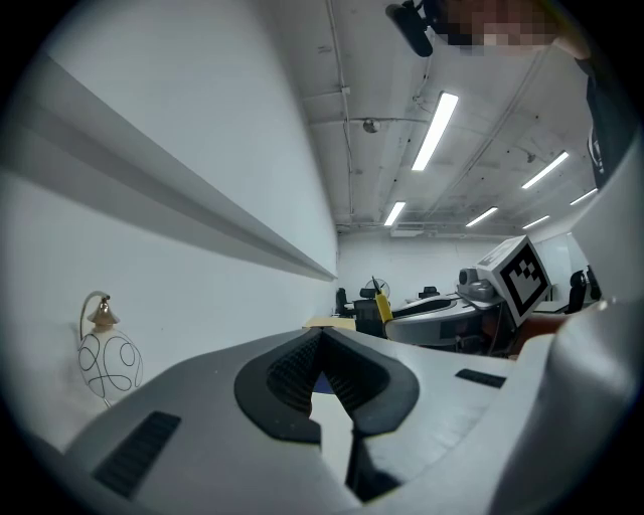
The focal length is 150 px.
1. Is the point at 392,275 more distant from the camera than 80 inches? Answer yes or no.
yes
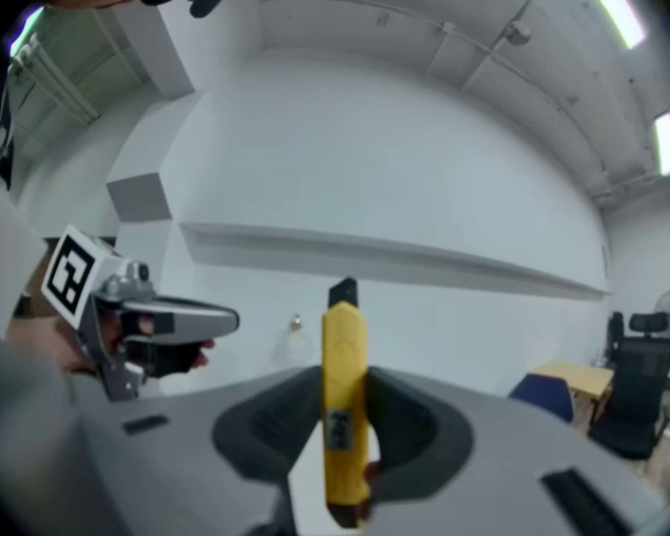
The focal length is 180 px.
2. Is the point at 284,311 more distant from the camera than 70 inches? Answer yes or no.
no
